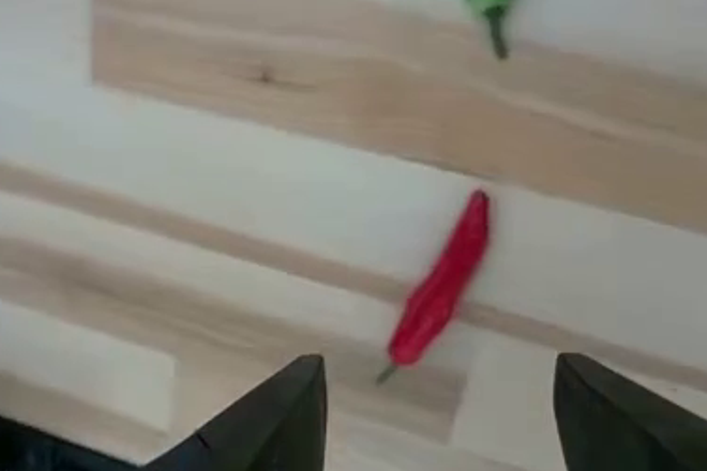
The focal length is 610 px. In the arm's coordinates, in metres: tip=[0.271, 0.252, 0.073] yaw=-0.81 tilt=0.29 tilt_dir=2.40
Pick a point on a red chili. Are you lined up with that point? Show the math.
Red chili: pixel (434, 301)
Going straight down, the gripper lands at: (494, 255)
Error right in the image ≈ -0.015 m
Error up in the image ≈ -0.012 m
Image right, in the arm's axes = (cos(yaw), sin(yaw)) = (cos(-0.81), sin(-0.81)) = (0.689, -0.724)
Image up, in the arm's axes = (-sin(yaw), cos(yaw)) = (0.724, 0.689)
Move = error right × image right + error up × image up = -0.015 × (0.689, -0.724) + (-0.012) × (0.724, 0.689) = (-0.019, 0.003) m
Goal = tip + move = (0.271, 0.252) + (-0.019, 0.003) = (0.252, 0.255) m
Distance to move = √((-0.019)² + 0.003²) = 0.019 m
Lined up (within 0.02 m)? 0.019 < 0.02, so yes
